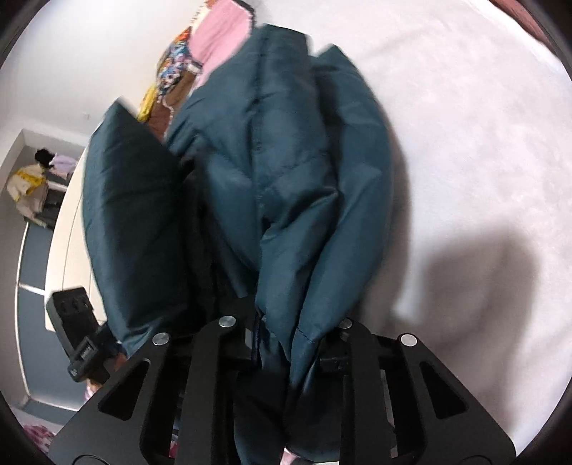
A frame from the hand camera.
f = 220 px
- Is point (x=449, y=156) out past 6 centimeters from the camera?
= Yes.
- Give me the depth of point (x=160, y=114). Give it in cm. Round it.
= 105
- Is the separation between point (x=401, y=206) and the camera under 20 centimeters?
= Yes.
